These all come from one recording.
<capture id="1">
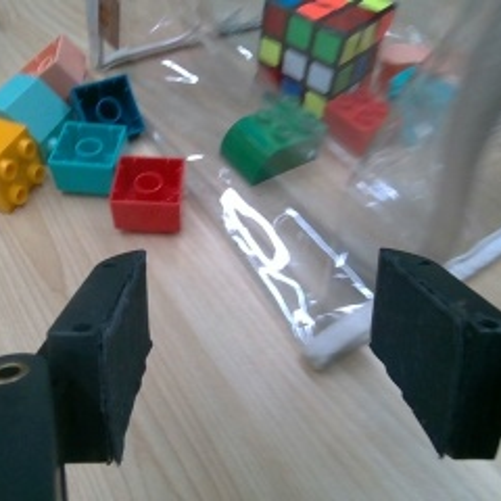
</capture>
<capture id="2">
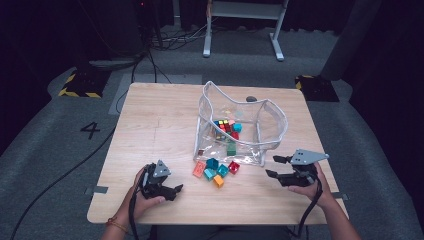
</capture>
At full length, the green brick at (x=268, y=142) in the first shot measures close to 5.1 cm.
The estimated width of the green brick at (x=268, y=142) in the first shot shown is 3.6 cm.
